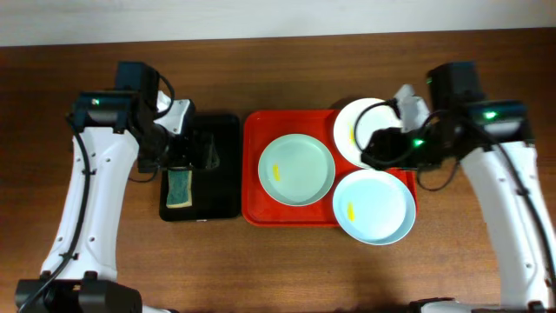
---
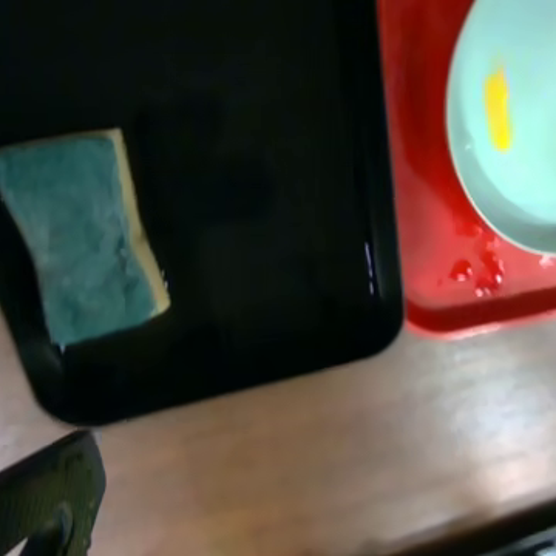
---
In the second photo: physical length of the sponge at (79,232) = 9 centimeters
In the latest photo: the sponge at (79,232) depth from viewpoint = 23 centimeters
